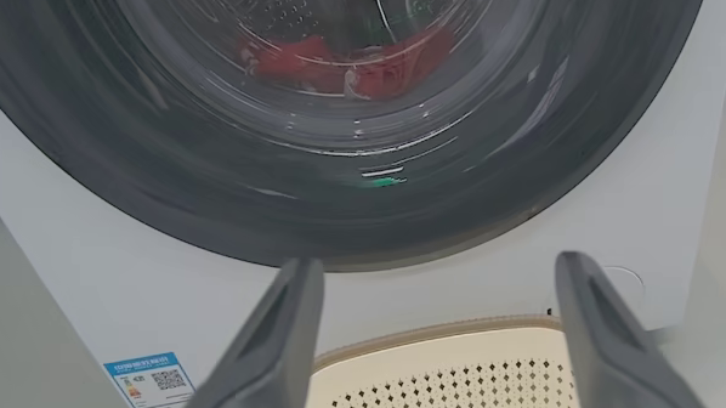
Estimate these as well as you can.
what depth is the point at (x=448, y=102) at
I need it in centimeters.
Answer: around 44.8 cm
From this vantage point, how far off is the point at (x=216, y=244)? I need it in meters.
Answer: around 0.446 m
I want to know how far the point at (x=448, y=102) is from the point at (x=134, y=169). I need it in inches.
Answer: around 9.0 in
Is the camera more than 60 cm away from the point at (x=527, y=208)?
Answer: no
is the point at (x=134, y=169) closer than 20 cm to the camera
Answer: no
